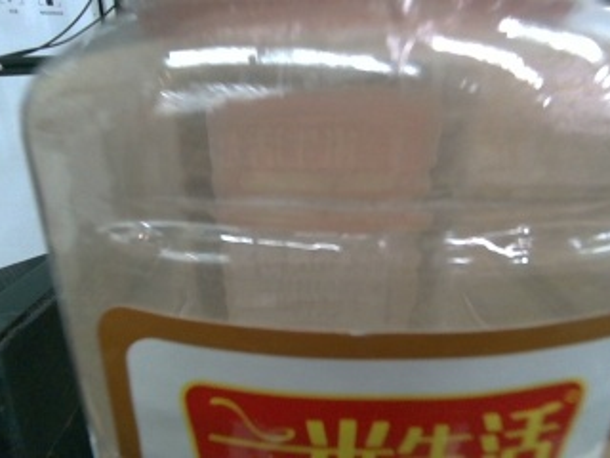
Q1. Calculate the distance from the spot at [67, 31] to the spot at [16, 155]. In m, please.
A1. 0.53 m

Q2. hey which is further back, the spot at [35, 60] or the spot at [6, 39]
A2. The spot at [6, 39]

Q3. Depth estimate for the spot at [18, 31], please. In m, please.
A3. 1.47 m

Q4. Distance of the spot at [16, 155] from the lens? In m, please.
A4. 1.54 m

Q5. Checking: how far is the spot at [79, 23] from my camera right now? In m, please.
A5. 1.61 m

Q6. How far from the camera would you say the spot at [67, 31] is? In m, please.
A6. 1.58 m

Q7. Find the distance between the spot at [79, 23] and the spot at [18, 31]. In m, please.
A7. 0.23 m

